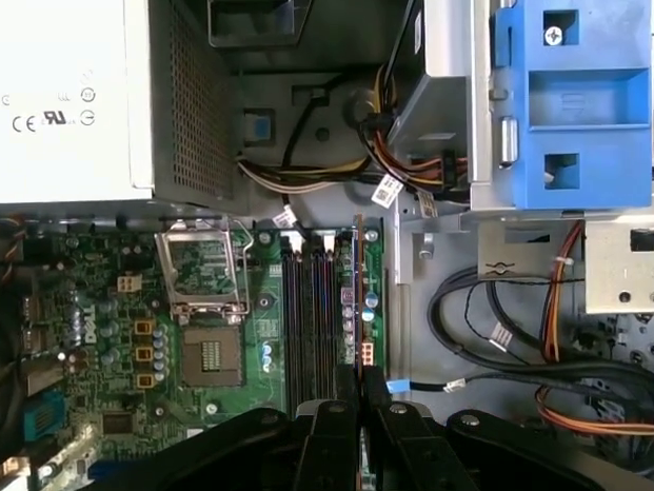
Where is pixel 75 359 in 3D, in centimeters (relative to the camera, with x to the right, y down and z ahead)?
(-17.5, 7.9, 28.6)

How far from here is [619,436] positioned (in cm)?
23.6

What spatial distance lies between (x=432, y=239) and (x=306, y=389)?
131 mm

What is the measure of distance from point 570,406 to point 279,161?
269 mm

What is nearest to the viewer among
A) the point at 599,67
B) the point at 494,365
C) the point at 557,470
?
the point at 557,470

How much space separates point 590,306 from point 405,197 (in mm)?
160

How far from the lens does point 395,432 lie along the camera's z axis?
0.328 feet

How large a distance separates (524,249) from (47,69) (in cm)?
23.8

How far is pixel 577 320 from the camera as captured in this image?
0.961 ft

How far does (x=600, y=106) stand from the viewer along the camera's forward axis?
13.1 cm

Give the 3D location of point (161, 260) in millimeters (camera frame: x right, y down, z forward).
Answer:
(-105, 10, 264)

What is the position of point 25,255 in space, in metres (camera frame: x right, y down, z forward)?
(-0.189, 0.006, 0.259)

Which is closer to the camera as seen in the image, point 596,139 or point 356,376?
point 596,139

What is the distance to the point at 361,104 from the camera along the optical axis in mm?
290

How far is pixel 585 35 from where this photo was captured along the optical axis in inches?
4.92

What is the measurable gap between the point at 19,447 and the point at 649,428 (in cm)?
34.8

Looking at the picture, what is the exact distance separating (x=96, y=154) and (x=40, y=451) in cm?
24.5

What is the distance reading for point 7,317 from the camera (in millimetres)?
228

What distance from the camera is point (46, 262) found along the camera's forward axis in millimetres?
275

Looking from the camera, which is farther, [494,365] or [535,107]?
[494,365]

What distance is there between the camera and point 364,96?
289 millimetres

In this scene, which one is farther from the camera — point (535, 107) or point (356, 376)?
point (356, 376)

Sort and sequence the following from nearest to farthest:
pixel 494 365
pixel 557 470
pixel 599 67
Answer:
pixel 557 470 → pixel 599 67 → pixel 494 365
